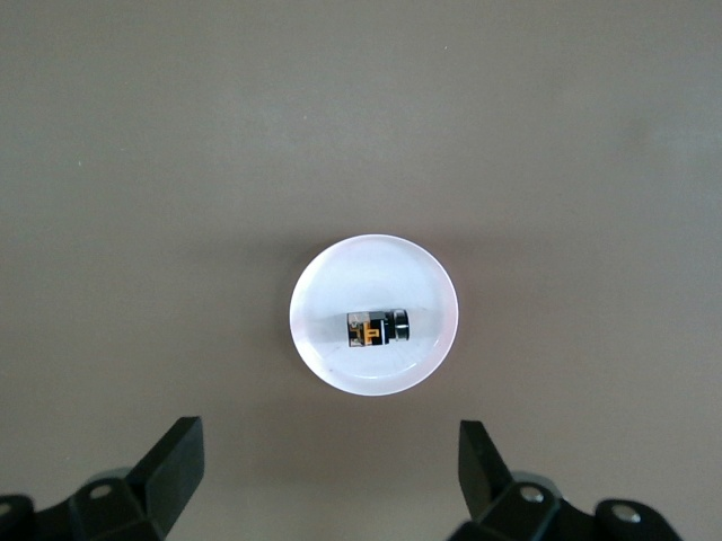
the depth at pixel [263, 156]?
About 18.0 inches from the camera.
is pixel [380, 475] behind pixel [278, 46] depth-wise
yes
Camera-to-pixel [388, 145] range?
Approximately 18.1 inches.
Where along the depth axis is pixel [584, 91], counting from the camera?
17.9 inches or so.
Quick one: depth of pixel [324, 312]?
The depth is 19.4 inches.
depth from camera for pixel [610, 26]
17.4 inches from the camera.
